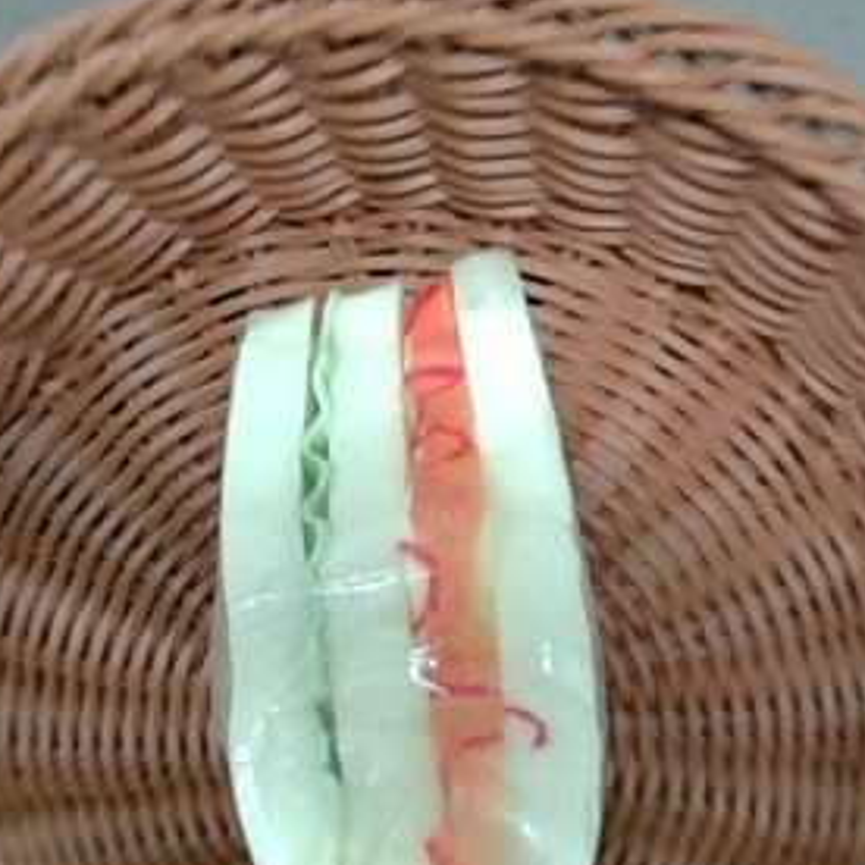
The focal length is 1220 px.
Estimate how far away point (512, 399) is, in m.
0.175
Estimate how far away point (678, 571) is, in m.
0.259
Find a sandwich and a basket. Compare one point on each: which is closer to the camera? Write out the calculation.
Sandwich: pixel (415, 744), depth ~ 15.5 cm
Basket: pixel (850, 622), depth ~ 26.0 cm
Comparison: 15.5 < 26.0
Closer: sandwich
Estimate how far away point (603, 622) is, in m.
0.263
